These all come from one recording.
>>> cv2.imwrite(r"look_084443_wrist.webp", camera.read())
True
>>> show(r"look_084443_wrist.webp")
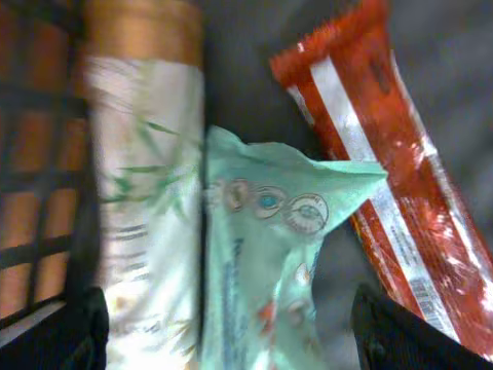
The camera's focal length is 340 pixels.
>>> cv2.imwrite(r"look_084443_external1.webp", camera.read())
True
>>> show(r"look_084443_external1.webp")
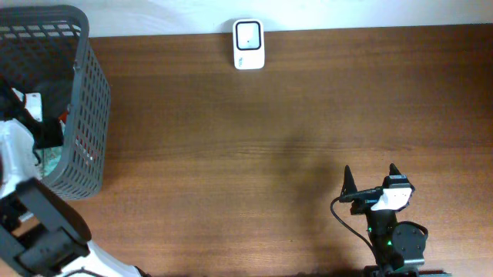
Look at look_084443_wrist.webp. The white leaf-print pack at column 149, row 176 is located 2.9 inches from the end effector's fingertips.
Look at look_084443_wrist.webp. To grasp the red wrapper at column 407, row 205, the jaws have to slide right.
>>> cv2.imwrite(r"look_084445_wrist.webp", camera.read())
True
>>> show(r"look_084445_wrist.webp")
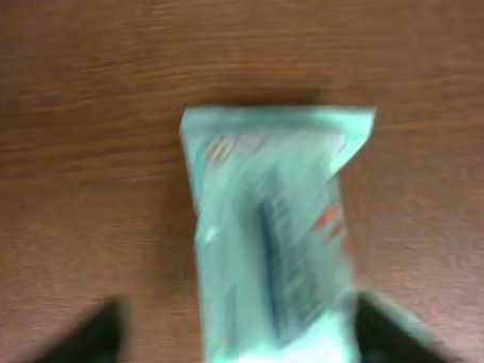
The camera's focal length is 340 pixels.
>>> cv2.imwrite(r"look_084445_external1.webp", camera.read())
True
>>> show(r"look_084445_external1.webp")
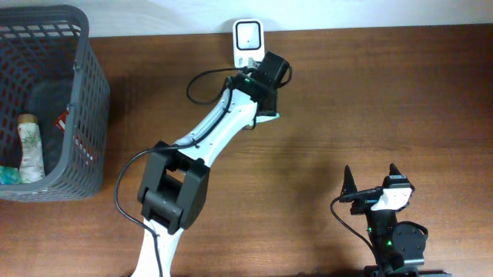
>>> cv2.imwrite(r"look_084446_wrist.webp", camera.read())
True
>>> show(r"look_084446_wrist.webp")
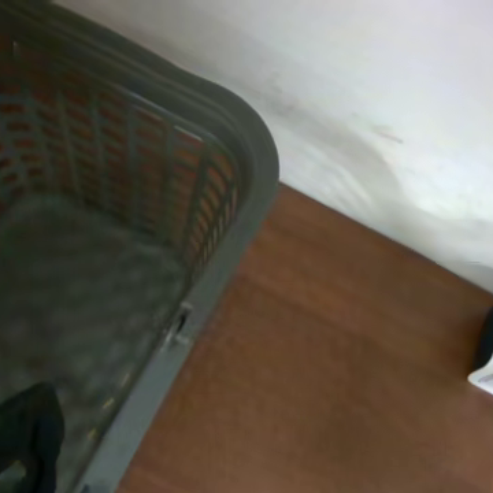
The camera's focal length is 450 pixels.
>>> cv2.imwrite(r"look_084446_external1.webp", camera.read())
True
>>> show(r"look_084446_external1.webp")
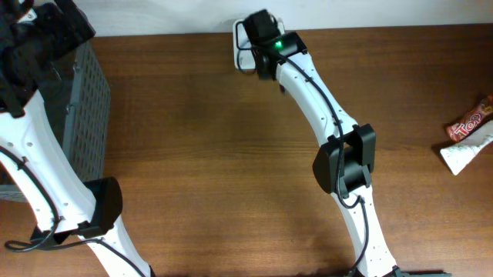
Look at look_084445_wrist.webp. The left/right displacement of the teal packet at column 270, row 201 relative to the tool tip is 0.4 inches right.
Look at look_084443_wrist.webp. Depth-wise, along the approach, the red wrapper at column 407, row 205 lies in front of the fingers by 1.8 inches.
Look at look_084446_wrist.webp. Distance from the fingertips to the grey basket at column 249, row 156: 9.3 inches.
